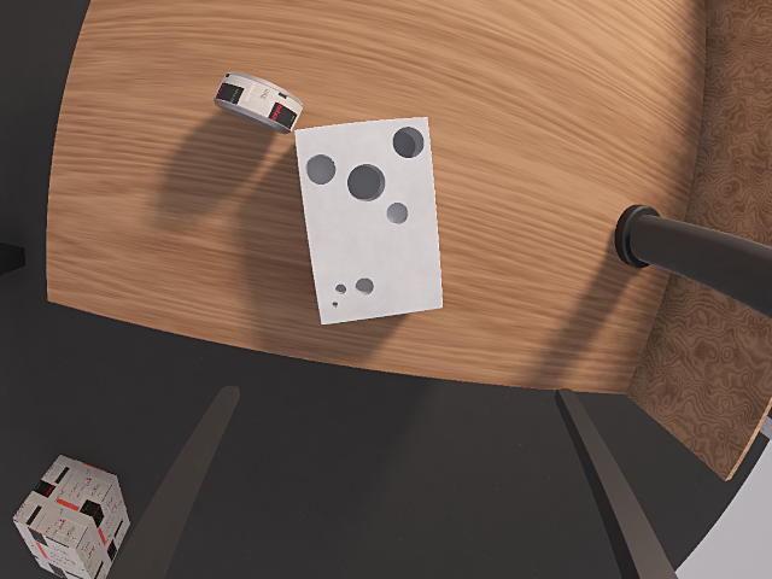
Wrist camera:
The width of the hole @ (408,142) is 30 millimeters.
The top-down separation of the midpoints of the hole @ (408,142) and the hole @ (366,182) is 55 millimeters.
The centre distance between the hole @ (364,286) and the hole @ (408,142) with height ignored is 145 millimeters.
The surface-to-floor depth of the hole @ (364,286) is 13 millimeters.
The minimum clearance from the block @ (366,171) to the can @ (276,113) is 5 millimeters.
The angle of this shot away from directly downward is 18°.
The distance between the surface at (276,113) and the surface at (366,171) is 114 millimeters.
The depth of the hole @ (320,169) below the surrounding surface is 21 millimeters.
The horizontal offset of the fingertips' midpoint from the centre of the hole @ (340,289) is 46 millimeters.
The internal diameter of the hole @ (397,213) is 21 millimeters.
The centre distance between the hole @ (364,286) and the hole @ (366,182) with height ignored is 100 millimeters.
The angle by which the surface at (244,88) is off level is 9°.
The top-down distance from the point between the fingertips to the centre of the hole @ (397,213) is 50 millimeters.
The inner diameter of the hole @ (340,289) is 10 millimeters.
